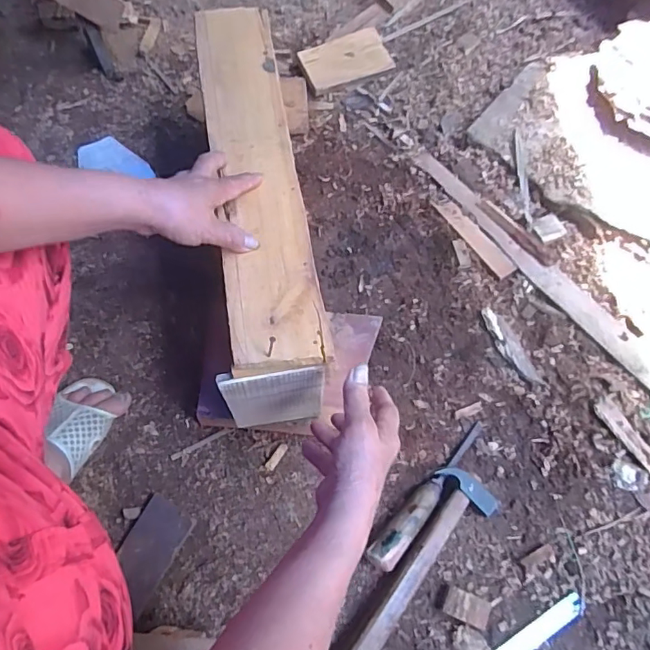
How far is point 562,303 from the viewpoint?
29.55 inches

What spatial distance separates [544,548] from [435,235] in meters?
0.447

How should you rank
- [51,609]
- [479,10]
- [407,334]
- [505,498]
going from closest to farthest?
1. [51,609]
2. [505,498]
3. [407,334]
4. [479,10]

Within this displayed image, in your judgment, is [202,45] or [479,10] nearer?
[202,45]

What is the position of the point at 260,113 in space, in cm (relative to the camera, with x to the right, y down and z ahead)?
(-7.5, -23.5, 59.2)

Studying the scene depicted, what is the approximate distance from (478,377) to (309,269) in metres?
0.319

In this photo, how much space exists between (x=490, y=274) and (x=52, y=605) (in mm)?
687

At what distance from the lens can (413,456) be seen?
637mm

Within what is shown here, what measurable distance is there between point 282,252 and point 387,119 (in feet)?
1.630

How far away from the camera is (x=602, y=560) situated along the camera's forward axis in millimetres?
608

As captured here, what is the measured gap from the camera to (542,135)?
0.845 m

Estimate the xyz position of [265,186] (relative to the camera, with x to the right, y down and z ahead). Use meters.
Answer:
(-0.064, -0.141, 0.539)

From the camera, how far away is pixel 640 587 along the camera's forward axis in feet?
1.950

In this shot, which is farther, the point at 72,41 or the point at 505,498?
the point at 72,41

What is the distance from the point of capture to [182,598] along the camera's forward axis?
0.540m

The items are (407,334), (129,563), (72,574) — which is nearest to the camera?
(72,574)

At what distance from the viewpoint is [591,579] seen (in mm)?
595

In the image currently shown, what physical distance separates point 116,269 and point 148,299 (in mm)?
69

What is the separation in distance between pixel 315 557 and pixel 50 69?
94.3 centimetres

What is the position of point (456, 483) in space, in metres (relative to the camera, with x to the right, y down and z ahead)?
(0.155, 0.189, 0.601)

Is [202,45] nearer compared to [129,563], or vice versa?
[129,563]

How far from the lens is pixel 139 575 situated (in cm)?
53.0

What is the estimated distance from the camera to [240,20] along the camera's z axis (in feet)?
2.223
